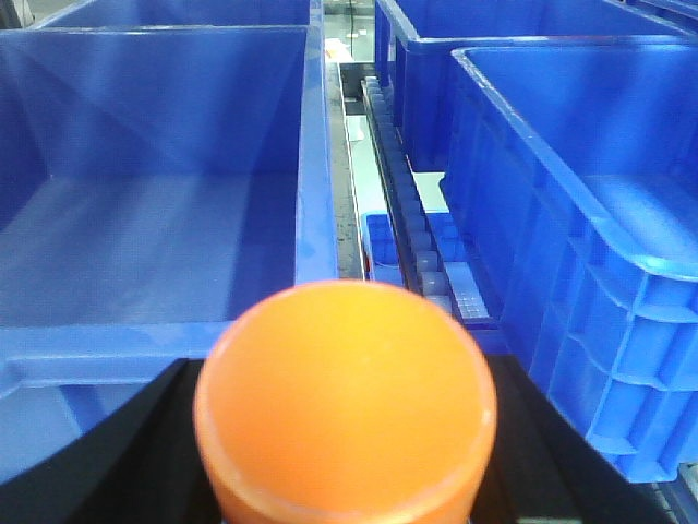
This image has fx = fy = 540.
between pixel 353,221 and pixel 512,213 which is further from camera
pixel 353,221
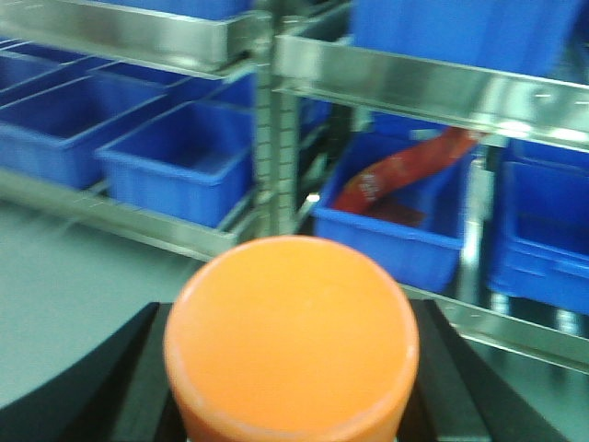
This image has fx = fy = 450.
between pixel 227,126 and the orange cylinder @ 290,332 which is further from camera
pixel 227,126
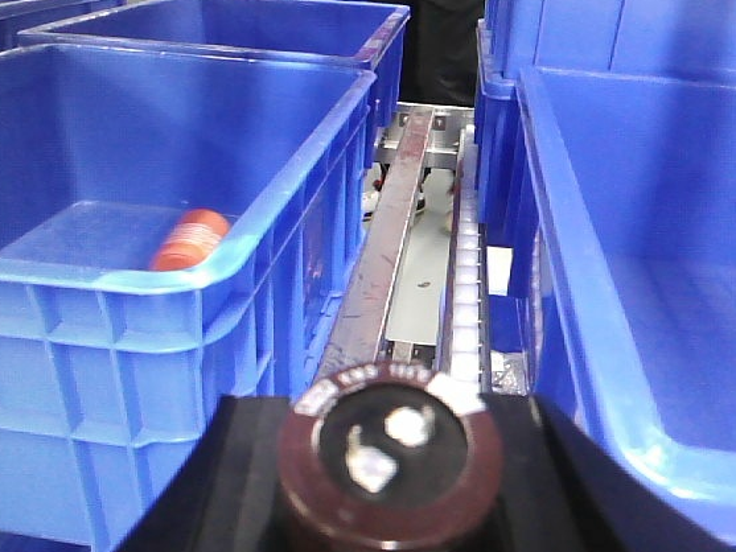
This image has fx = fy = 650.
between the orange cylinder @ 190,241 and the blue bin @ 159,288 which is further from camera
the orange cylinder
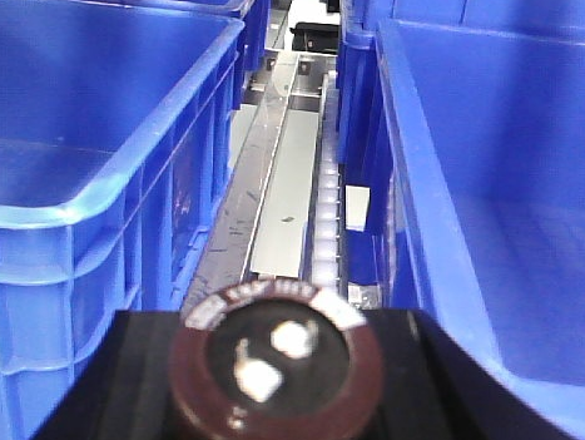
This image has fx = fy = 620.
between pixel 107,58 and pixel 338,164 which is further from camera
pixel 338,164
